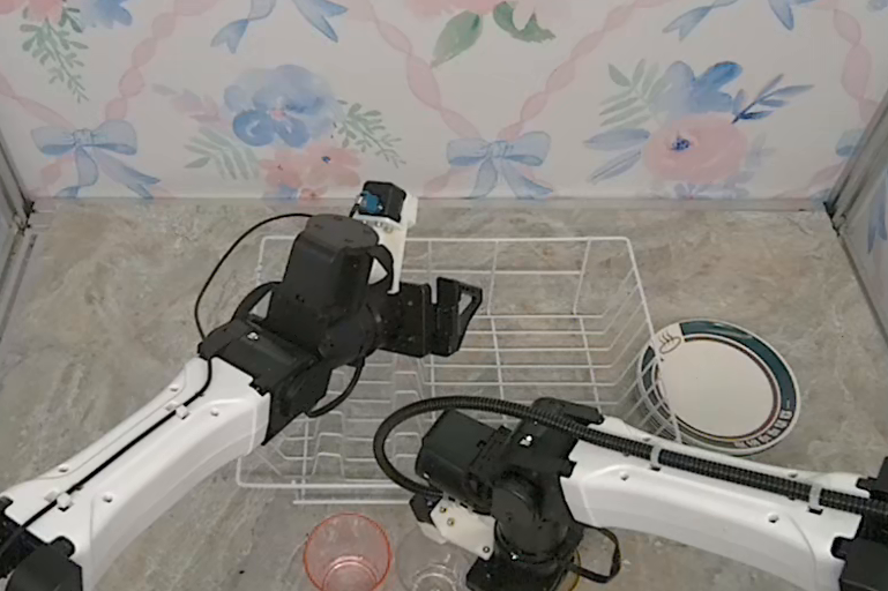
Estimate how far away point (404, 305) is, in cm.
73.6
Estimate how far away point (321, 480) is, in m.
0.96
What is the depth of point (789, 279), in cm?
115.0
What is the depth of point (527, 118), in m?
1.16
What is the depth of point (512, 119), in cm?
116.4
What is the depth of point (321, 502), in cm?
94.5
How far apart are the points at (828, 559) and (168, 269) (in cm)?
88.3
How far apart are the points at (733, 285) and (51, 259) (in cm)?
91.7
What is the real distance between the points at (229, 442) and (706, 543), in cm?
31.0
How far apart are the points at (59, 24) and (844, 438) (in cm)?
105.2
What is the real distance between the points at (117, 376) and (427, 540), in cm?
46.2
